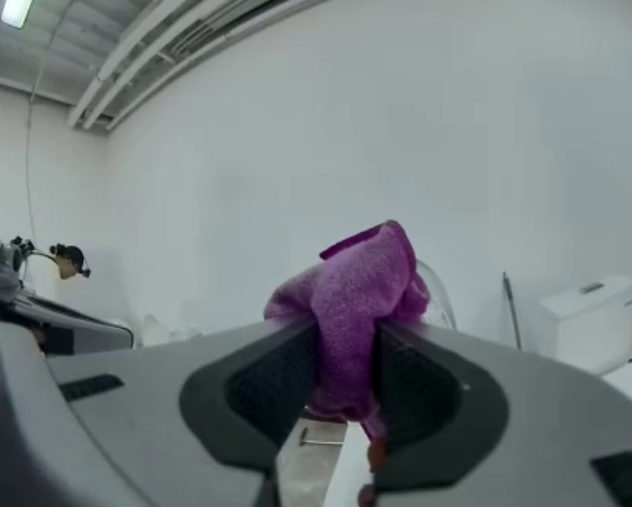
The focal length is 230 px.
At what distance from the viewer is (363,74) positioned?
944mm

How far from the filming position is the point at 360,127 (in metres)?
0.999

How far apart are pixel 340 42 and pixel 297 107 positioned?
1.510 ft

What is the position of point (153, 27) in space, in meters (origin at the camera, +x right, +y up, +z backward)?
(-1.170, 1.418, -0.954)

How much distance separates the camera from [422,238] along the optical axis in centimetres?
96.8

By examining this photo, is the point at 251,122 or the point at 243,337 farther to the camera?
the point at 251,122

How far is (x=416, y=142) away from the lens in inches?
35.71

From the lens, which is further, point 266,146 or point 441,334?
point 266,146

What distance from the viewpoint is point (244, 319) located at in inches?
57.23

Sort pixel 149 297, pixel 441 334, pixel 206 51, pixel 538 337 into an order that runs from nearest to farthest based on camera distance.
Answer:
pixel 441 334, pixel 538 337, pixel 206 51, pixel 149 297

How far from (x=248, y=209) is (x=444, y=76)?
1270 mm

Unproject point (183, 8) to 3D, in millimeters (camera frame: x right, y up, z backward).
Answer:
(-972, 1547, -931)

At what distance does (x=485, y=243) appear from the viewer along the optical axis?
85.8 centimetres

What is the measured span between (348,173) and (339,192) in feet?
0.333

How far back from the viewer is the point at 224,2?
94.4cm

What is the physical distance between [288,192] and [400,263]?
1168mm

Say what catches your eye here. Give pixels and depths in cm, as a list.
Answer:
- purple cloth (348,317): 10.3 cm

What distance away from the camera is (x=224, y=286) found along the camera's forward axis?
1.482m
